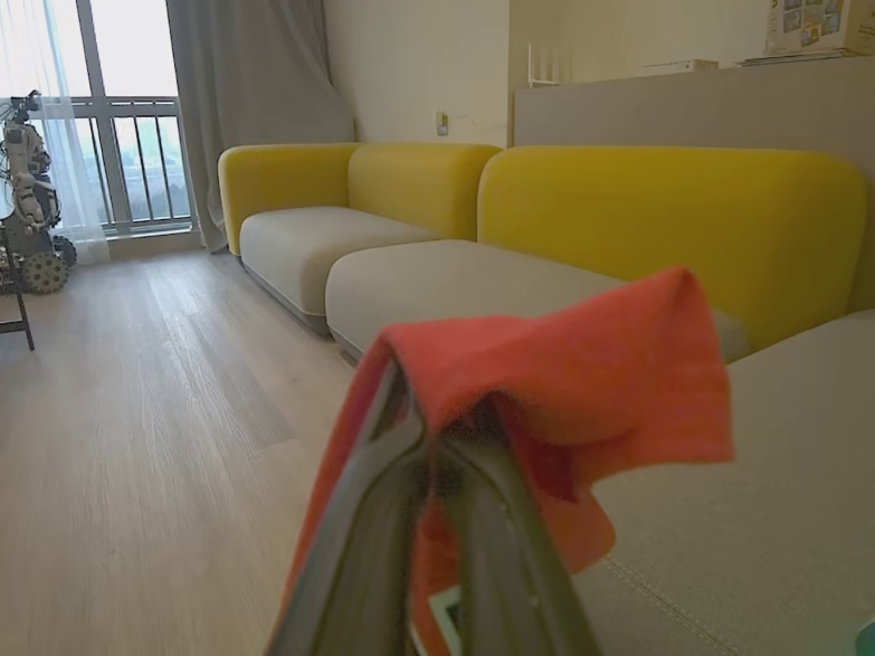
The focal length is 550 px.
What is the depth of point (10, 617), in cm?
86.1
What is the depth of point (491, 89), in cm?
238.7
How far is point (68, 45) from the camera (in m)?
3.077
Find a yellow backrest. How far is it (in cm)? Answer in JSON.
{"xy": [750, 215], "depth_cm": 116.8}
